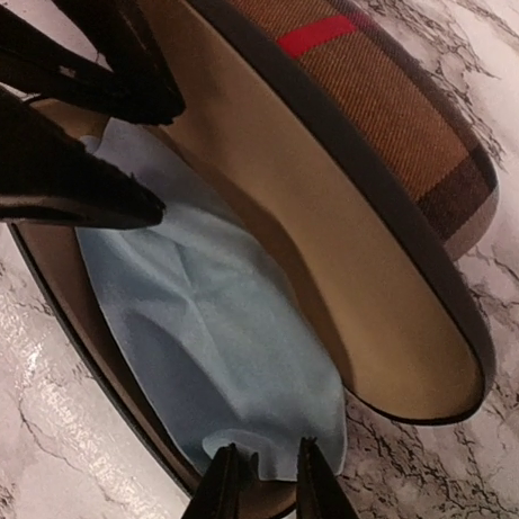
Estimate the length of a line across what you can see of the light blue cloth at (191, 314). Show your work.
Real span: about 5.4 cm
Edges: (123, 352), (278, 267)
Span in pixels = sqrt((278 - 123)^2 + (352 - 267)^2) = 177 px
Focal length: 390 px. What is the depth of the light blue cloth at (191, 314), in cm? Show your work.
Depth = focal length * real span / span in pixels = 390 * 5.4 / 177 = 11.9 cm
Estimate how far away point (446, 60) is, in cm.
16.5
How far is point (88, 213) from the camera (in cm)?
6.4
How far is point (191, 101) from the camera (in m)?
0.097
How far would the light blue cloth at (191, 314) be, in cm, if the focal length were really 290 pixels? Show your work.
Depth = focal length * real span / span in pixels = 290 * 5.4 / 177 = 8.8 cm
